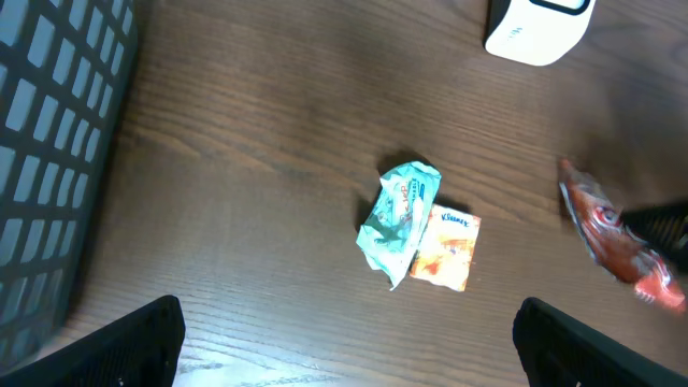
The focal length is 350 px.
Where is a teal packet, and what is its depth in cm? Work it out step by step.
Position in the image: (388, 241)
Edges: (376, 269), (419, 163)
Span in the image = sqrt((419 - 376)**2 + (269 - 163)**2) = 114 px
Real span ~ 10.9 cm
Depth = focal length * real span / span in the image = 350 * 10.9 / 114 = 33.5 cm
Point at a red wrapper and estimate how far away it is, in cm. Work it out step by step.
Position in the image: (619, 252)
Edges: (594, 259), (628, 230)
Span in the image = sqrt((628 - 594)**2 + (259 - 230)**2) = 45 px
Real span ~ 4.0 cm
Depth = focal length * real span / span in the image = 350 * 4.0 / 45 = 31.1 cm
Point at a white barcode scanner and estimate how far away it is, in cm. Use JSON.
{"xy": [535, 27], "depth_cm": 35.6}
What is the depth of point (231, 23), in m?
0.355
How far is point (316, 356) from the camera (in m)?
0.332
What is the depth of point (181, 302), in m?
0.316
